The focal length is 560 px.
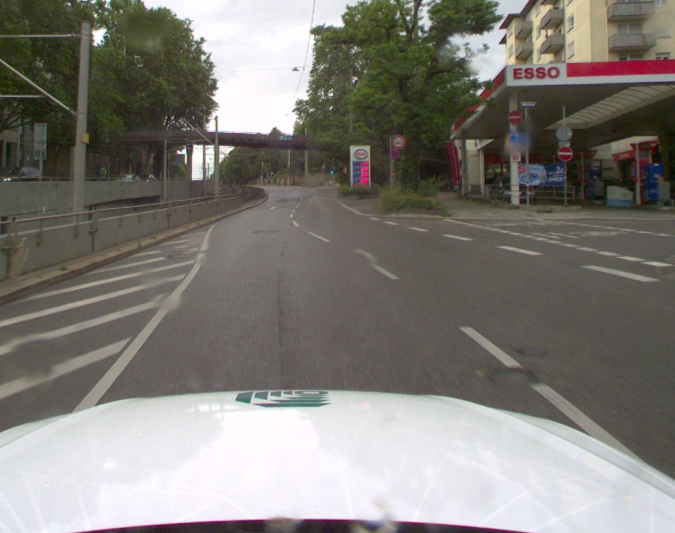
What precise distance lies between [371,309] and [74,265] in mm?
6171

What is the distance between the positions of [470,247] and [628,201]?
22.4 m

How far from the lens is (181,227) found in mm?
19274

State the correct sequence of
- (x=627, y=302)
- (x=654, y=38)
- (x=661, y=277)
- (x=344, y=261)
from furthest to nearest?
(x=654, y=38), (x=344, y=261), (x=661, y=277), (x=627, y=302)

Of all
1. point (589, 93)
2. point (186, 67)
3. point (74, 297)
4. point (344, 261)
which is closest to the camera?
point (74, 297)

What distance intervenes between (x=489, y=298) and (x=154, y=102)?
2433 inches

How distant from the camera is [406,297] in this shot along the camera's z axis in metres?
7.59

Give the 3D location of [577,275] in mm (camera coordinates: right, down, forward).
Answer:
(3498, 76, 8995)

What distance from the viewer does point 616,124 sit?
3953cm

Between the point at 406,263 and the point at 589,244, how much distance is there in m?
4.68

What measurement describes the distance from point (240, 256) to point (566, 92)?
2223cm

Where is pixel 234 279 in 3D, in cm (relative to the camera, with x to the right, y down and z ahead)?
(-169, 18, 901)

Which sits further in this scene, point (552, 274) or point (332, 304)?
point (552, 274)

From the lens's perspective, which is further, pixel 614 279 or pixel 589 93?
pixel 589 93

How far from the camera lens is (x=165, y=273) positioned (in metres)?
9.74

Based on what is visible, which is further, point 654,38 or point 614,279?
point 654,38

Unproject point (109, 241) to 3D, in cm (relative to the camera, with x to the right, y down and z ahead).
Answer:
(-534, -54, 1269)

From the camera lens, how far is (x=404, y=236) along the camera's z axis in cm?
1536

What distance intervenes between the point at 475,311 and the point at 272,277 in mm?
3527

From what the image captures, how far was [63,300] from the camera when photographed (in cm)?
753

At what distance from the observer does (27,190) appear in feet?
80.5

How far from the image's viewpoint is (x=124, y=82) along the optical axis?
6337cm

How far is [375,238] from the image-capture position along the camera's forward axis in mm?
15398
